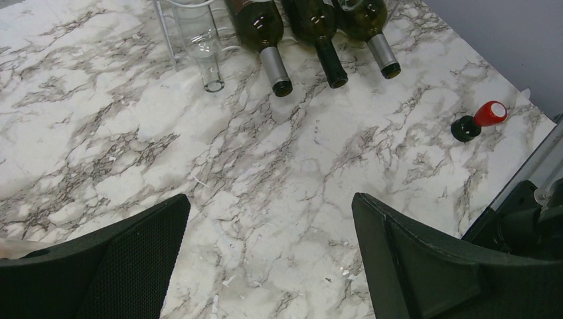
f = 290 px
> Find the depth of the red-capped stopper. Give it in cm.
43.7 cm
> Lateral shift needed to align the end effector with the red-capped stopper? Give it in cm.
right 31.2 cm
